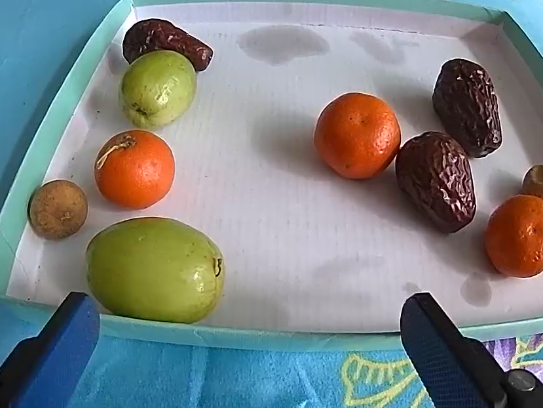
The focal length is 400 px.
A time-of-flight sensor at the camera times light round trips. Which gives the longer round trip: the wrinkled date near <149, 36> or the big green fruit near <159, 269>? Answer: the wrinkled date
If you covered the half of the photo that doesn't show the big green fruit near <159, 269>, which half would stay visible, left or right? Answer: left
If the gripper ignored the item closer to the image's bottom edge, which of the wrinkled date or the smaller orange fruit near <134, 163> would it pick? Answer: the wrinkled date
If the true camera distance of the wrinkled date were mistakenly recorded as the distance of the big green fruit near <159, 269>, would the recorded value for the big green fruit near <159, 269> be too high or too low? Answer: too high
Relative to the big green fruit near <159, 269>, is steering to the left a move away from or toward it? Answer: toward
